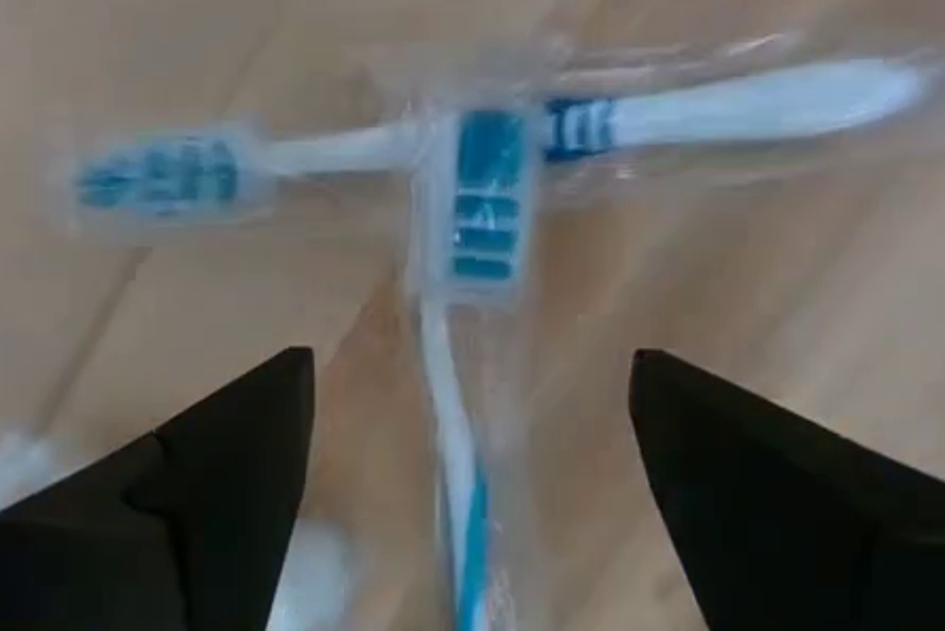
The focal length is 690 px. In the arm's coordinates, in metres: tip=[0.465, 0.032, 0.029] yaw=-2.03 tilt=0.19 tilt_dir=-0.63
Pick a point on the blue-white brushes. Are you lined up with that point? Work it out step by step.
Blue-white brushes: pixel (459, 222)
Going straight down, the gripper lands at: (453, 320)
Offset right in the image ≈ -0.001 m
Offset up in the image ≈ 0.023 m
Image right, in the arm's axes = (cos(yaw), sin(yaw)) = (cos(-2.03), sin(-2.03)) = (-0.443, -0.896)
Image up, in the arm's axes = (-sin(yaw), cos(yaw)) = (0.896, -0.443)
Move = offset right × image right + offset up × image up = -0.001 × (-0.443, -0.896) + 0.023 × (0.896, -0.443) = (0.021, -0.009) m
Goal = tip + move = (0.465, 0.032) + (0.021, -0.009) = (0.486, 0.023) m
Distance to move = √(0.021² + (-0.009)²) = 0.023 m
Lined up (within 0.02 m)? 0.023 ≥ 0.02, so no
